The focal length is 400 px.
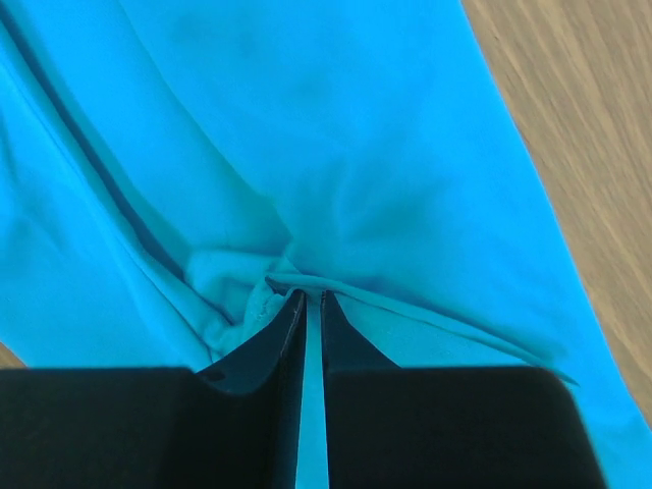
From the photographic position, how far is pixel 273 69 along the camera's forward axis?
5.68 inches

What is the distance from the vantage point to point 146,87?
0.482 feet

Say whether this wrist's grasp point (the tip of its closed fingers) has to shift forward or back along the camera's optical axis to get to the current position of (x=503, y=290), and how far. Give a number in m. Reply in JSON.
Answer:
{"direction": "forward", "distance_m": 0.019}

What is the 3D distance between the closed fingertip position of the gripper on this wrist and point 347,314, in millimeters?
24

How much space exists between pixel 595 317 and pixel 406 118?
0.12 meters

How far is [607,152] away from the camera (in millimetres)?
164

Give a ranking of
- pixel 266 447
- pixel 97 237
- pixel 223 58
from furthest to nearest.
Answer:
1. pixel 97 237
2. pixel 223 58
3. pixel 266 447

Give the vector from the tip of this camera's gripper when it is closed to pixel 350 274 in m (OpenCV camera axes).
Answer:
(0.015, -0.008, 0.011)

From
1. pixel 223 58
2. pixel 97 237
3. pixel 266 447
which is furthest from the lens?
pixel 97 237

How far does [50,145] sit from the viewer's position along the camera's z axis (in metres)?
0.15

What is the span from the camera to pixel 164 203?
0.521ft

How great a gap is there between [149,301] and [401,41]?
0.14 m

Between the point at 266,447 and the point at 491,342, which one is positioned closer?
the point at 266,447

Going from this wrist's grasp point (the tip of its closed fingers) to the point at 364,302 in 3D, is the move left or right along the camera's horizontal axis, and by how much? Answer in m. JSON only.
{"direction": "right", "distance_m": 0.021}

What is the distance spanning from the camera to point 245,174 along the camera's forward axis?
0.498 feet

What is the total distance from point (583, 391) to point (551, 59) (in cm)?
14.9

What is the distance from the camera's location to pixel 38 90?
147 millimetres

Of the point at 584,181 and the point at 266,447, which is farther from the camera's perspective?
the point at 584,181

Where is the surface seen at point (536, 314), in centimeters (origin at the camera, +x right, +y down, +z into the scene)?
(9.0, 2.9, 17.3)

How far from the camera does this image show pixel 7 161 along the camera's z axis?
154mm

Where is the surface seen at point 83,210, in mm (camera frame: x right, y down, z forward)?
(-99, -15, 160)

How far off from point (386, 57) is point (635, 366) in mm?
184

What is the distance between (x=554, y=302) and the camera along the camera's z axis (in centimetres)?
17.2

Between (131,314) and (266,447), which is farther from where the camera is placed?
(131,314)

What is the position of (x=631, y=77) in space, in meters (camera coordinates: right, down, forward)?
(0.120, -0.067, 0.157)

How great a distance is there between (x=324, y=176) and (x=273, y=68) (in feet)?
0.14

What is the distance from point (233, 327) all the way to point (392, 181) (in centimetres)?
8.7
